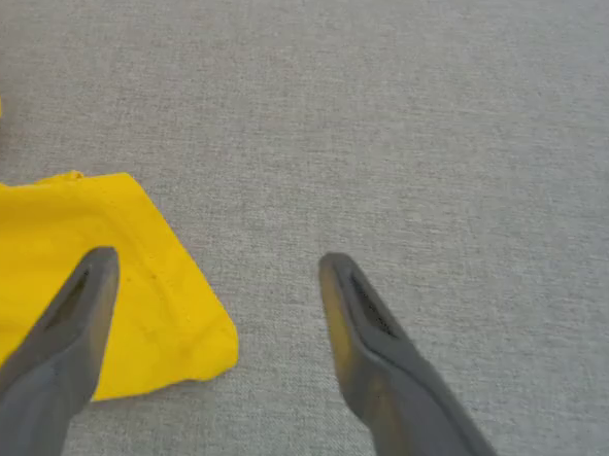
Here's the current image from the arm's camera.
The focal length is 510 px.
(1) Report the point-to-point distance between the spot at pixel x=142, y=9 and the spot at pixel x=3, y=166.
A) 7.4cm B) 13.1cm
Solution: B)
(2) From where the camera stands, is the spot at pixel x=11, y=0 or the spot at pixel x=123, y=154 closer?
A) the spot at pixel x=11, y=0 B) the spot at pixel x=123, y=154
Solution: B)
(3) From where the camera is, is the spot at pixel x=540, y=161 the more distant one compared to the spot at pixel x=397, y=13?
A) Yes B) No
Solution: B)
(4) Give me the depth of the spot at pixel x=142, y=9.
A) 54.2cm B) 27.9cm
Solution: B)
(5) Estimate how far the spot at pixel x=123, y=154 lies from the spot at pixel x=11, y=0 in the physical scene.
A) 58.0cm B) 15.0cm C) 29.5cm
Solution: B)
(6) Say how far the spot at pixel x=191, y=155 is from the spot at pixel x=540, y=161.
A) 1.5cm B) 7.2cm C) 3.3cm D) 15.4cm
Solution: D)
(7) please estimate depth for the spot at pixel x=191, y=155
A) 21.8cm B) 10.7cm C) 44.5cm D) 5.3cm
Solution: A)
